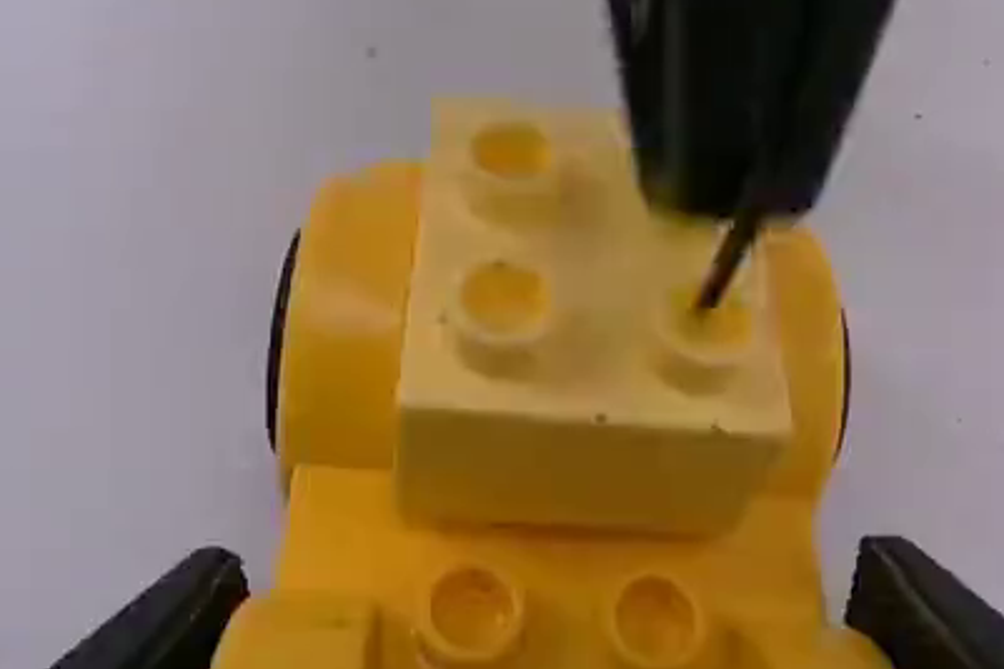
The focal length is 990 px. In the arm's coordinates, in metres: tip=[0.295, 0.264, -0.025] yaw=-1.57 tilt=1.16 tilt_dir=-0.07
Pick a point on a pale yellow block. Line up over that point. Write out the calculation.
Pale yellow block: pixel (589, 439)
Going straight down, the gripper lands at: (560, 600)
Gap right in the image ≈ -0.002 m
Gap up in the image ≈ 0.004 m
Image right, in the arm's axes = (cos(yaw), sin(yaw)) = (cos(-1.57), sin(-1.57)) = (0.001, -1.000)
Image up, in the arm's axes = (-sin(yaw), cos(yaw)) = (1.000, 0.001)
Move = gap right × image right + gap up × image up = -0.002 × (0.001, -1.000) + 0.004 × (1.000, 0.001) = (0.004, 0.002) m
Target = tip + move = (0.295, 0.264) + (0.004, 0.002) = (0.299, 0.266) m
Distance to move = √(0.004² + 0.002²) = 0.004 m
Already lined up (within 0.02 m)? 0.004 < 0.02, so yes
